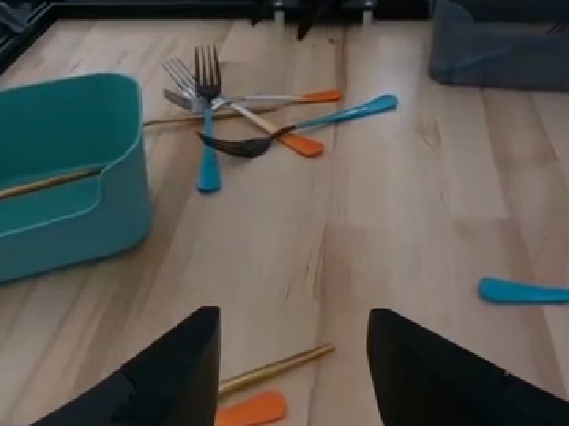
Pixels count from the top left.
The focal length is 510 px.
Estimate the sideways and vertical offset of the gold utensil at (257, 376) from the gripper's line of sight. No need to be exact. Left: 0.01 m, down: 0.11 m
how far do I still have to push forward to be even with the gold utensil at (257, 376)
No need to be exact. Around 0.15 m
